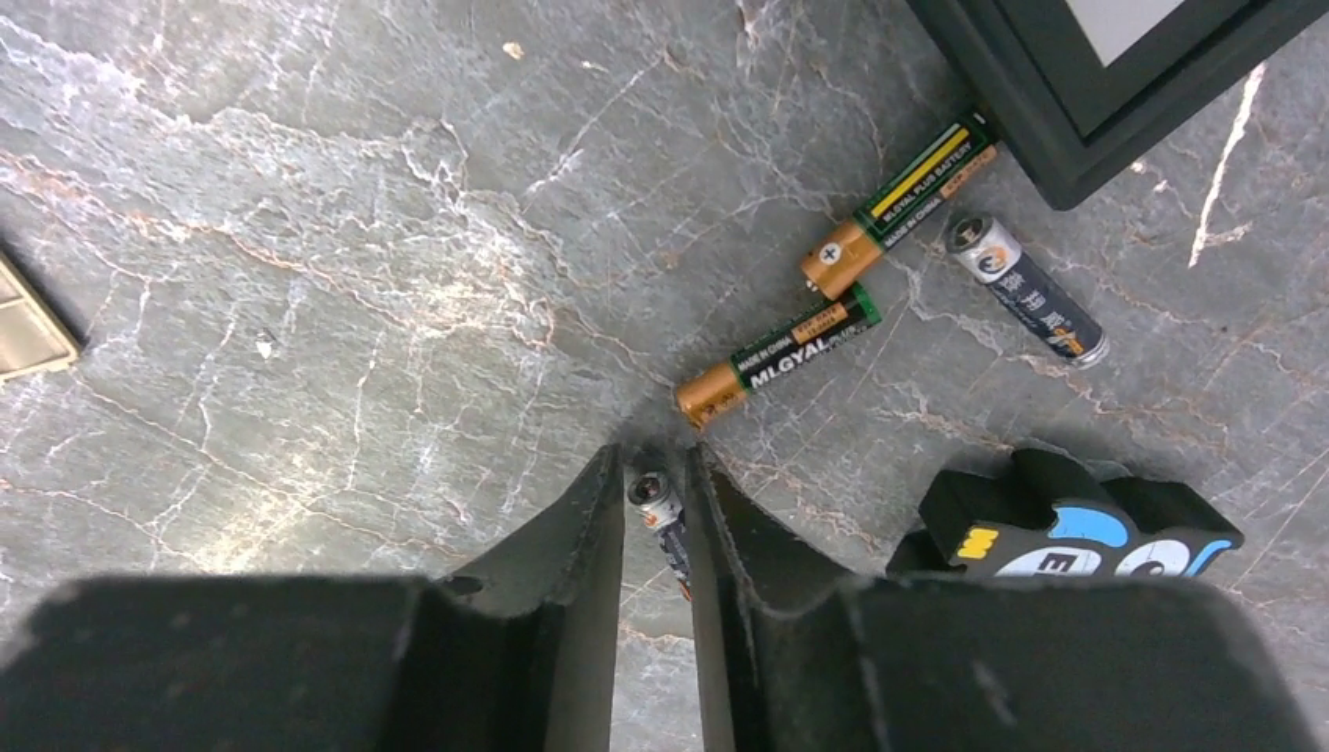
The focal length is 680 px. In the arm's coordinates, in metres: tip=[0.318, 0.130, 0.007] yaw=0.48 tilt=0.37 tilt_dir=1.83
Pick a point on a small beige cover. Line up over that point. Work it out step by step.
Small beige cover: at (39, 348)
Going straight down, the gripper lands at: (653, 447)
Error right in the image ≈ -0.118 m
Error up in the image ≈ 0.030 m
Image right, in the arm's axes = (cos(yaw), sin(yaw)) = (cos(0.48), sin(0.48)) = (0.887, 0.462)
Image up, in the arm's axes = (-sin(yaw), cos(yaw)) = (-0.462, 0.887)
Move = error right × image right + error up × image up = -0.118 × (0.887, 0.462) + 0.030 × (-0.462, 0.887) = (-0.119, -0.028) m
Target = tip + move = (0.318, 0.130) + (-0.119, -0.028) = (0.199, 0.102) m
Distance to move = √((-0.119)² + (-0.028)²) = 0.122 m
Lined up before moving (within 0.02 m)? 0.122 ≥ 0.02, so no
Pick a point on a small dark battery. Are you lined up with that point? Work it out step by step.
Small dark battery: at (984, 249)
Going straight down, the gripper lands at: (653, 447)
Error right in the image ≈ 0.060 m
Error up in the image ≈ 0.048 m
Image right, in the arm's axes = (cos(yaw), sin(yaw)) = (cos(0.48), sin(0.48)) = (0.887, 0.462)
Image up, in the arm's axes = (-sin(yaw), cos(yaw)) = (-0.462, 0.887)
Move = error right × image right + error up × image up = 0.060 × (0.887, 0.462) + 0.048 × (-0.462, 0.887) = (0.031, 0.070) m
Target = tip + move = (0.318, 0.130) + (0.031, 0.070) = (0.349, 0.200) m
Distance to move = √(0.031² + 0.070²) = 0.077 m
Lined up (within 0.02 m)? 0.077 ≥ 0.02, so no
